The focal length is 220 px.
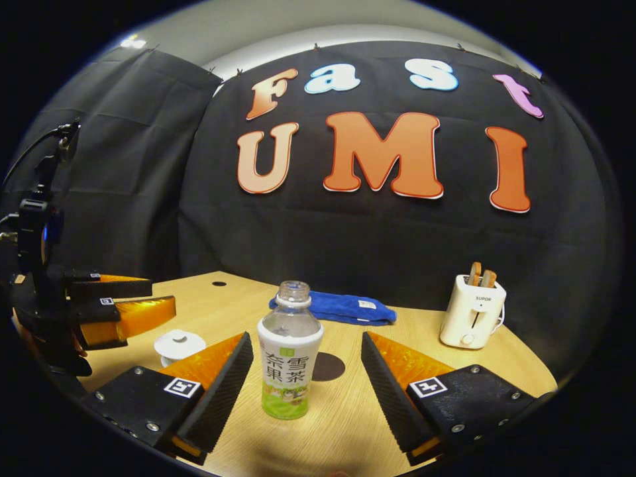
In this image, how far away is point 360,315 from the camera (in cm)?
43.2

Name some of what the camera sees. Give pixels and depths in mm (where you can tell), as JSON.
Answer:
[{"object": "toaster", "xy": [471, 312], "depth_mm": 269}, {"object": "water bottle", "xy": [290, 362]}, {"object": "little white tag", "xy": [367, 304], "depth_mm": 472}]

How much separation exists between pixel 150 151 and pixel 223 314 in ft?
2.955

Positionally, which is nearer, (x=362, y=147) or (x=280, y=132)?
(x=362, y=147)

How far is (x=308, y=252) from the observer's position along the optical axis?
58.6 cm

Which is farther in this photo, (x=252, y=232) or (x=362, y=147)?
(x=252, y=232)

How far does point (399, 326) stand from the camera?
406mm

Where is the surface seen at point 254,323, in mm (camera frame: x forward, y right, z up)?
(376, -123, -191)

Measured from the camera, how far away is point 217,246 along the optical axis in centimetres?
73.5

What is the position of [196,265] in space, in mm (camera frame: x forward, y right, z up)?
(794, -518, -131)

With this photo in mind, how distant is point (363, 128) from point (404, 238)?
34.4cm

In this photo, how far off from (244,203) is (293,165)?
0.226m

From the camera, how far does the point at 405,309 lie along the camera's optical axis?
1.622ft

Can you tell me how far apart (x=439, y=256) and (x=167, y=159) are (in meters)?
1.155

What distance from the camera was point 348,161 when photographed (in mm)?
512

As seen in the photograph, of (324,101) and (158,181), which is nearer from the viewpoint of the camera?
(324,101)

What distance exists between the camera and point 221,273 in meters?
0.705

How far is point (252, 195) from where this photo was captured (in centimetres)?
66.5
